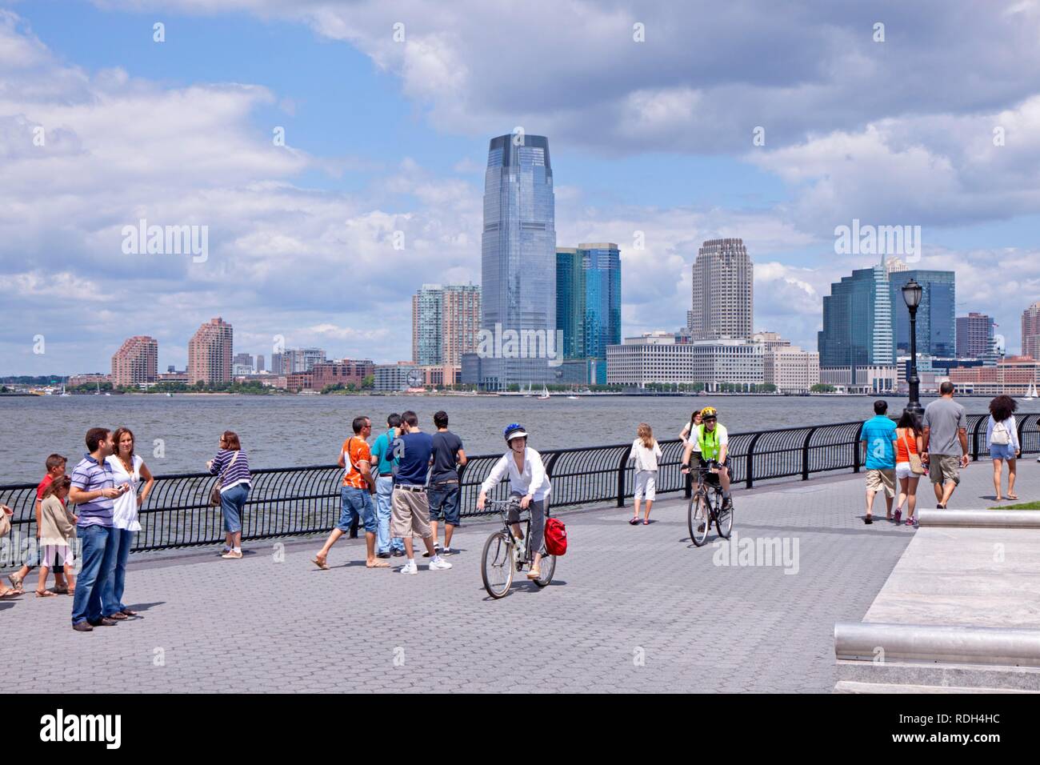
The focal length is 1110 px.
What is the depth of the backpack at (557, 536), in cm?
1222.7
